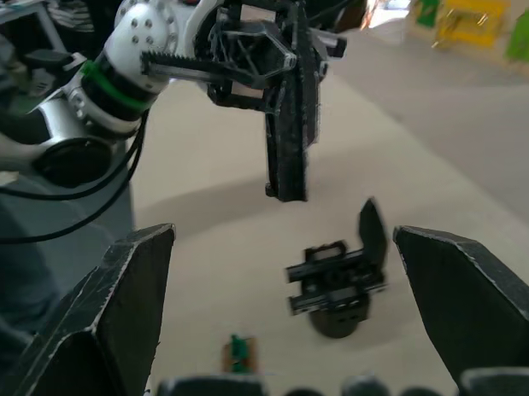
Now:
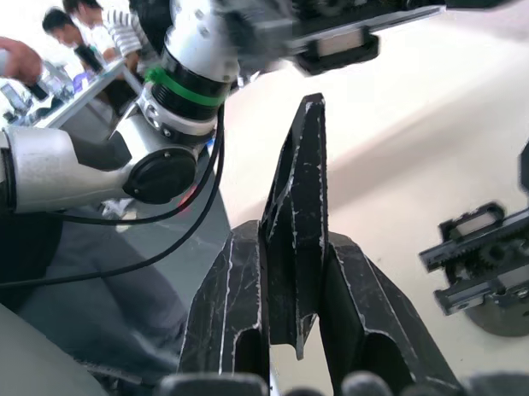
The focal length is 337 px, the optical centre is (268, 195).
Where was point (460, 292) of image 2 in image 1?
[305, 300]
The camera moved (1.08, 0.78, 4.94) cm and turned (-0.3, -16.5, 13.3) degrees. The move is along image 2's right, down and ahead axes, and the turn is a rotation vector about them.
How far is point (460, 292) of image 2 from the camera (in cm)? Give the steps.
Same point in image 1: (305, 300)
Lens distortion: small
With the camera's turn undone = (305, 300) rotated by (0.3, 16.5, -13.3) degrees = (434, 283)
Shift in x = 434 - 460 = -26 px
Pixels from centre = 434 - 268 = 166 px
Depth = (focal length × move right - pixels from centre × move ahead) / shift = (337 × 1.08 - 166 × 4.94) / (-26) = (363.96 - 820.04) / (-26) = -456.08 / (-26) = 17.5 cm
